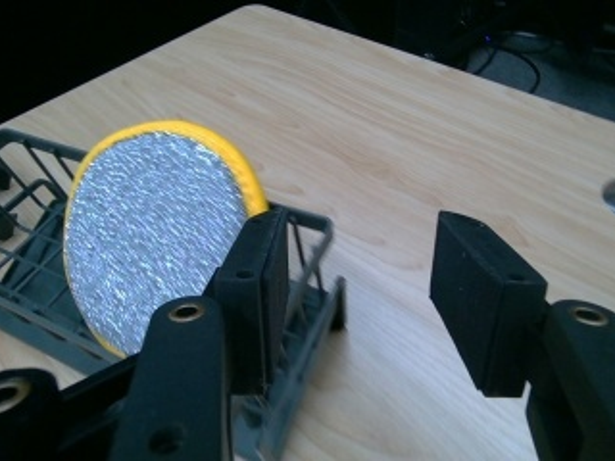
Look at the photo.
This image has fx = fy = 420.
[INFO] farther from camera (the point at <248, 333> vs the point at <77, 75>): the point at <77, 75>
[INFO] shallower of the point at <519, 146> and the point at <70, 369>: the point at <70, 369>
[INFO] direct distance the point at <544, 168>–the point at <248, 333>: 34 centimeters
